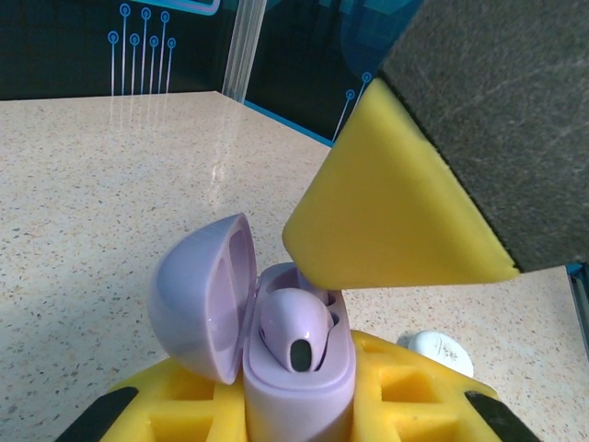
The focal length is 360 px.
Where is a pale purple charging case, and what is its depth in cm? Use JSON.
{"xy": [205, 296], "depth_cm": 5.6}
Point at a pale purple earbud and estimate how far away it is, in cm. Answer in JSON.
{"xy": [295, 319], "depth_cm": 6.0}
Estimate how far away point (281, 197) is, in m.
0.445
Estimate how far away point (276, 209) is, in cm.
41.8
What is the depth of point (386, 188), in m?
0.055
